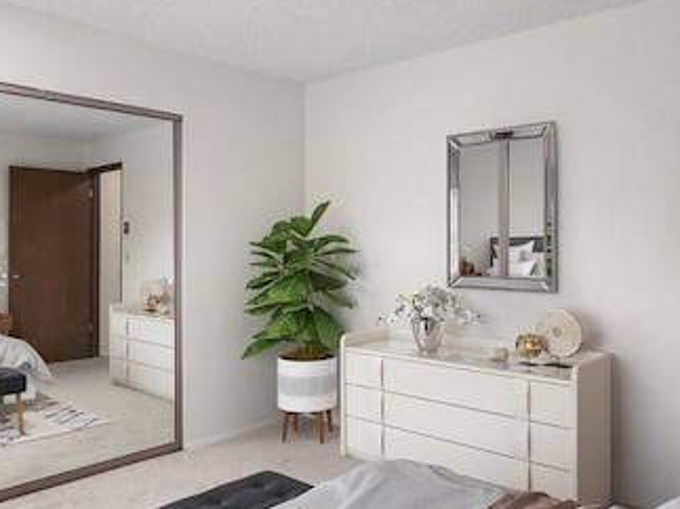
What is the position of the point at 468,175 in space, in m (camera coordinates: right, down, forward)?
(0.80, -0.48, 3.89)

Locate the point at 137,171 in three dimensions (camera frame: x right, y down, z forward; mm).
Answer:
(-1212, -505, 4038)

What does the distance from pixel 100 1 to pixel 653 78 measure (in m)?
2.81

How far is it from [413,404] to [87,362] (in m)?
1.90

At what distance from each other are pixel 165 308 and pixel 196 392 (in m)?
0.61

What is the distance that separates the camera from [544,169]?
3.51 metres

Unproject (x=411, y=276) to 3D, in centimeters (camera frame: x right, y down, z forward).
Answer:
(48, 15, 424)

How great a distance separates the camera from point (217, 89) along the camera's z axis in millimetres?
4404

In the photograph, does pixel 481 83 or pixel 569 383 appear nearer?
pixel 569 383

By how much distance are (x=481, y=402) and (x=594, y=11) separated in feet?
6.98

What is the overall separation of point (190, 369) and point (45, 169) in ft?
4.96

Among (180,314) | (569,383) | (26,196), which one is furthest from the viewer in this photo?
(180,314)

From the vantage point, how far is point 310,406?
429 centimetres

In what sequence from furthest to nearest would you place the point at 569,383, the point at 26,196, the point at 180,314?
the point at 180,314, the point at 26,196, the point at 569,383

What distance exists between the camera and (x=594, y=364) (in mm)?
3056

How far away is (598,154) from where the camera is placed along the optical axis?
10.8ft

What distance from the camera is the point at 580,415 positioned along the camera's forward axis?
2.92 meters

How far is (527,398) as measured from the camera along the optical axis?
3095 millimetres

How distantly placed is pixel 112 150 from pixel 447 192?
203 cm

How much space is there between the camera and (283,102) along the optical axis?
4.80 meters

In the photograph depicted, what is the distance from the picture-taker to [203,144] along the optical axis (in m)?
4.32

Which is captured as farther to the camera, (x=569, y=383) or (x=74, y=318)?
(x=74, y=318)

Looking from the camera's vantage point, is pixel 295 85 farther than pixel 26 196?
Yes
